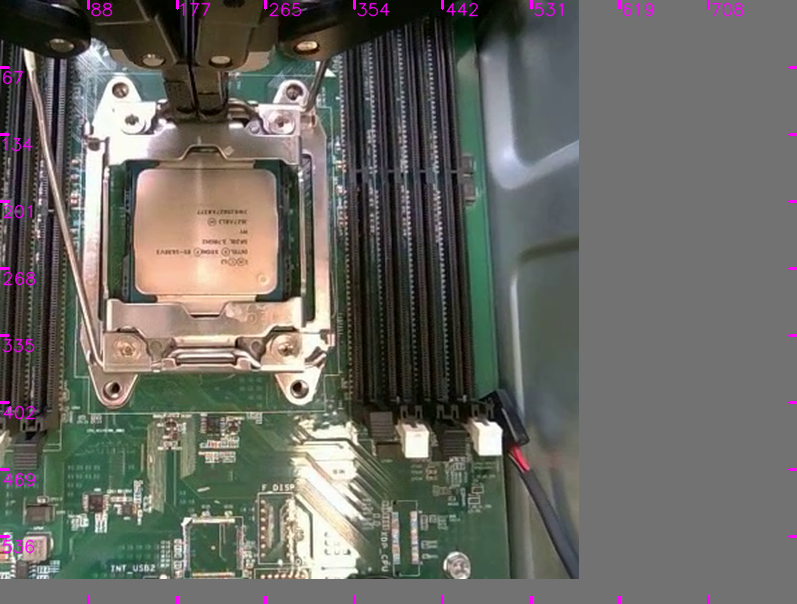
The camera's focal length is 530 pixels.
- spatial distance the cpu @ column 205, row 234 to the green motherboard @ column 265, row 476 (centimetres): 7
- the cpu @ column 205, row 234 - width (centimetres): 4
